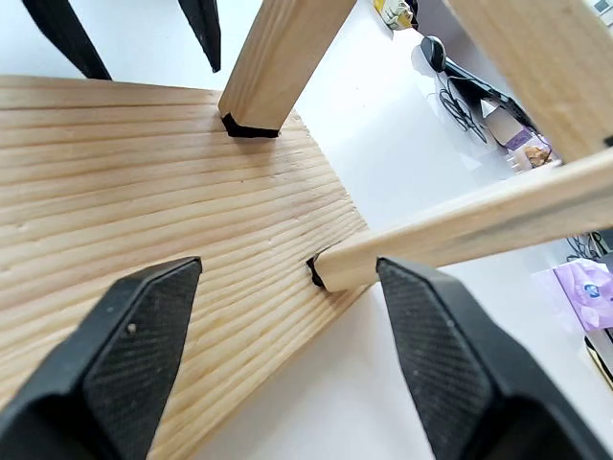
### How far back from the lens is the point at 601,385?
0.365 m.

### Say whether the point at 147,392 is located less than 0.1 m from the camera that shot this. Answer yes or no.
Yes.

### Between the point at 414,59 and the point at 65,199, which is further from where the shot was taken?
The point at 414,59.

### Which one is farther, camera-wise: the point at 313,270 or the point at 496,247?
The point at 313,270.

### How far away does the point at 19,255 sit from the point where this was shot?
0.079 m.

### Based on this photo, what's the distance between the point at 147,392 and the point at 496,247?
0.103 m.

